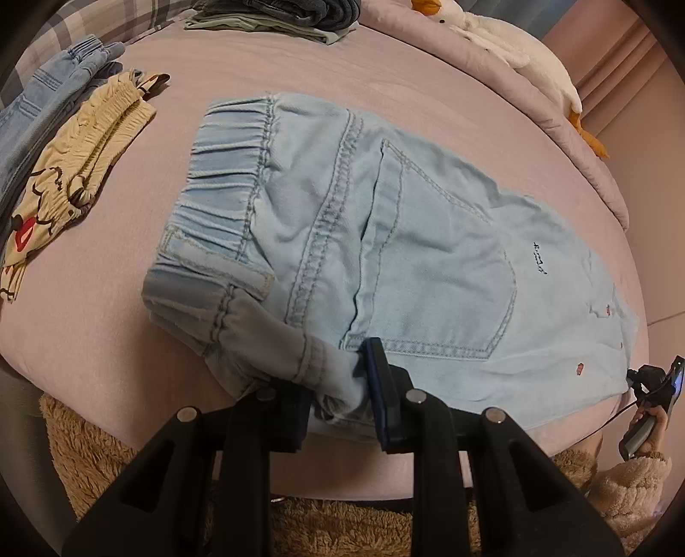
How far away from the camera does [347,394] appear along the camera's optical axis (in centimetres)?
8.5

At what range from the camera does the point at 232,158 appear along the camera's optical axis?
0.298 feet

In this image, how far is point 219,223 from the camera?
0.09 meters

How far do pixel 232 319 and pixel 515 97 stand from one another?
27.93 inches

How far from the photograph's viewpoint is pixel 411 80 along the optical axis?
0.873ft

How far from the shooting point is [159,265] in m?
0.07

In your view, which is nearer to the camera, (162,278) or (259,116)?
(162,278)

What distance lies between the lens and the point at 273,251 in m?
0.09

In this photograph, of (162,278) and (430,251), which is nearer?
(162,278)

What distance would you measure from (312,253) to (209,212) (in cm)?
4.3

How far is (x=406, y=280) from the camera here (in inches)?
5.06

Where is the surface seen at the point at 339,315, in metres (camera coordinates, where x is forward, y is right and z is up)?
(0.106, -0.001, -0.015)

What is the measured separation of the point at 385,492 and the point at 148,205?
0.20 meters

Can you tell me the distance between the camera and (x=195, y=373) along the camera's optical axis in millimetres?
96

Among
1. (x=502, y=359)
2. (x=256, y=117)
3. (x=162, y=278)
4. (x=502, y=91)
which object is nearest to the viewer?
(x=162, y=278)

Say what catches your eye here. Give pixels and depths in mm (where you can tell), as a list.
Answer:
- light blue denim pants (385, 256): 126 mm
- pink bed (107, 334)
- white plush toy (522, 56)

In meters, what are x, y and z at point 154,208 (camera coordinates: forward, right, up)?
(0.113, -0.102, 0.039)

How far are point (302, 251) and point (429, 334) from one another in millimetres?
75
